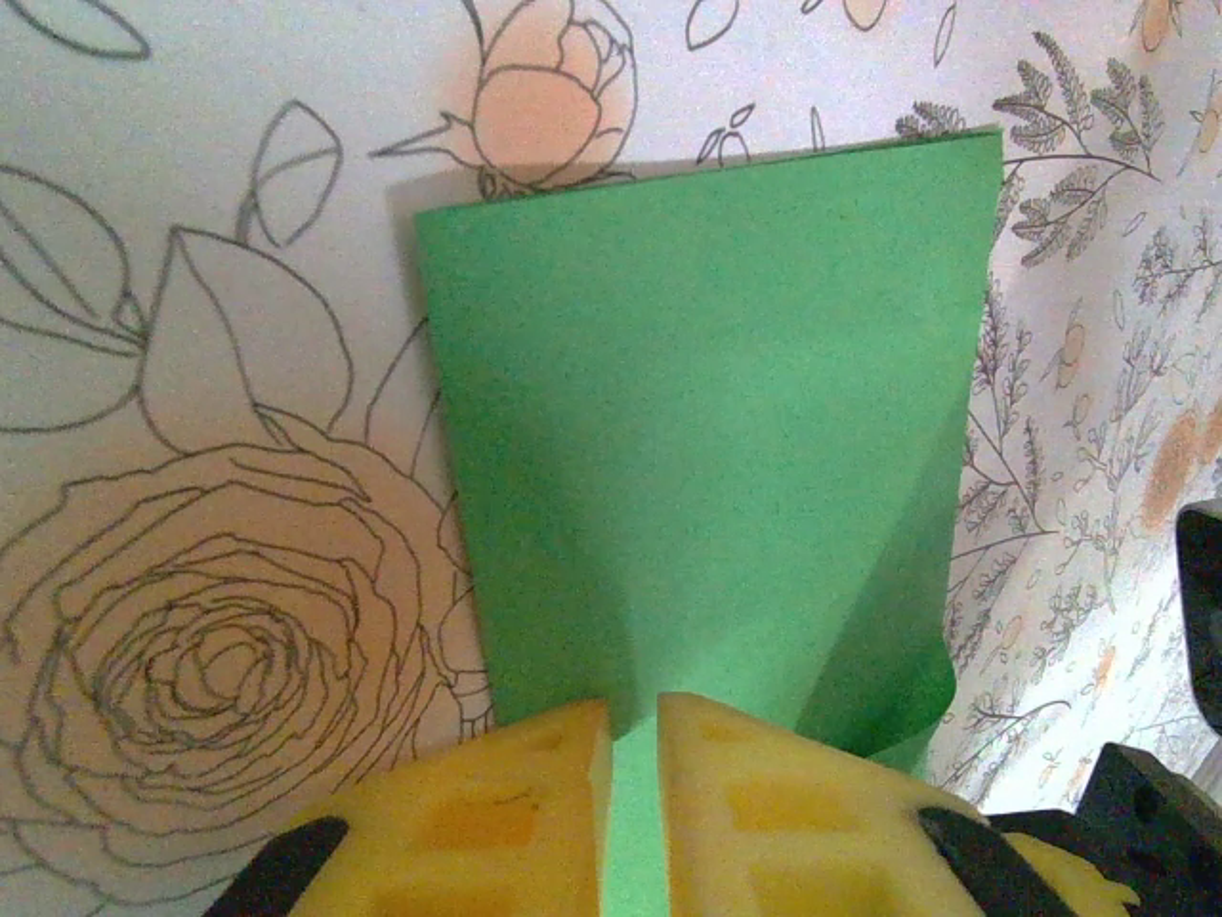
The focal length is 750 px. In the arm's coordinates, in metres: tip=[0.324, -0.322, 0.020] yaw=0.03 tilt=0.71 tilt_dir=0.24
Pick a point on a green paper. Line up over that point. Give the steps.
Green paper: pixel (707, 373)
Spot straight below the gripper: (620, 723)
Offset right in the picture ≈ 0.011 m
Offset up in the picture ≈ 0.044 m
Picture right, in the arm's axes = (cos(yaw), sin(yaw)) = (cos(0.03), sin(0.03)) = (1.000, 0.030)
Picture up, in the arm's axes = (-sin(yaw), cos(yaw)) = (-0.030, 1.000)
Move = offset right × picture right + offset up × picture up = 0.011 × (1.000, 0.030) + 0.044 × (-0.030, 1.000) = (0.010, 0.044) m
New position = tip + move = (0.324, -0.322) + (0.010, 0.044) = (0.334, -0.278) m
Length of the move = √(0.010² + 0.044²) = 0.045 m
Lined up to begin with (within 0.02 m)? 0.045 ≥ 0.02, so no
